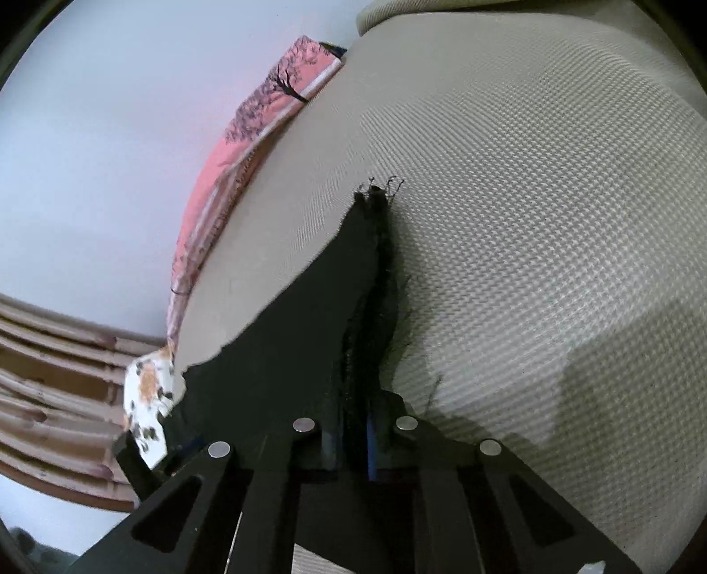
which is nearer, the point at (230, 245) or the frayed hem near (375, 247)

Pretty sure it's the frayed hem near (375, 247).

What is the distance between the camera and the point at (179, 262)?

0.554 metres or so.

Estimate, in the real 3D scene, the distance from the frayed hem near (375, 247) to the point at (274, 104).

That's roughly 0.344 metres.

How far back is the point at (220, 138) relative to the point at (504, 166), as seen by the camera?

Close to 0.295 metres.

